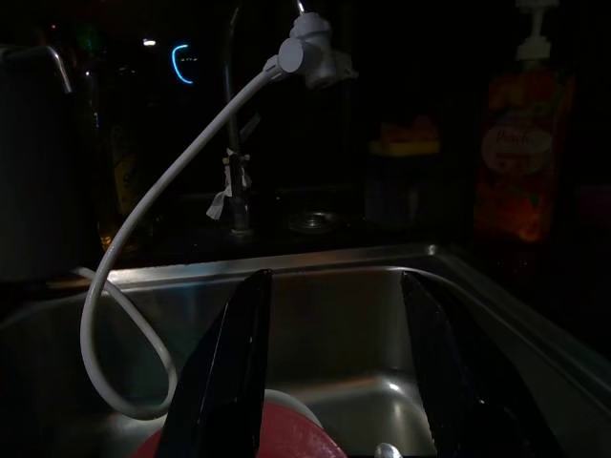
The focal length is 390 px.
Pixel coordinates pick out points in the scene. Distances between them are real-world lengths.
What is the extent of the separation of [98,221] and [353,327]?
1.144 ft

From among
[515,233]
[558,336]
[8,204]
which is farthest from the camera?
[515,233]

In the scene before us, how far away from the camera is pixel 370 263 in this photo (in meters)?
0.51

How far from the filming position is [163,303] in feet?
1.53

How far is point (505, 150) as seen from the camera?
0.47 metres

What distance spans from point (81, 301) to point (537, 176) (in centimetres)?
55.5

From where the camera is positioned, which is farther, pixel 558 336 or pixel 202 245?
pixel 202 245

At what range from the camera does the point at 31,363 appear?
40.9cm

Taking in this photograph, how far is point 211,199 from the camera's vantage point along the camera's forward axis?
567mm

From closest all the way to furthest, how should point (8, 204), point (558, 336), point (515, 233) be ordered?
point (558, 336), point (8, 204), point (515, 233)

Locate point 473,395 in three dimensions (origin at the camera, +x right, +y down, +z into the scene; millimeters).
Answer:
(29, 30, 67)

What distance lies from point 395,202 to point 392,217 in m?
0.02

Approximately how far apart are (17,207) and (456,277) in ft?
1.60

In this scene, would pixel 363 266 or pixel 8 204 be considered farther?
pixel 363 266

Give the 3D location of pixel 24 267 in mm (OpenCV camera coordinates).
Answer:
(-304, 47, 414)

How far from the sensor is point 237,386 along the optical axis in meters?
0.07

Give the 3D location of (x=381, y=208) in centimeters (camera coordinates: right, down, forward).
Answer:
(10.5, -2.2, 54.3)

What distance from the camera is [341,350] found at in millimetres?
510

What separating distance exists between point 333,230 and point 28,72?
1.266 feet

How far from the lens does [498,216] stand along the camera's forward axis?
1.595ft

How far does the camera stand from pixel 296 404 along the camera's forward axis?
0.42 meters

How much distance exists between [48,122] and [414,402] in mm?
531
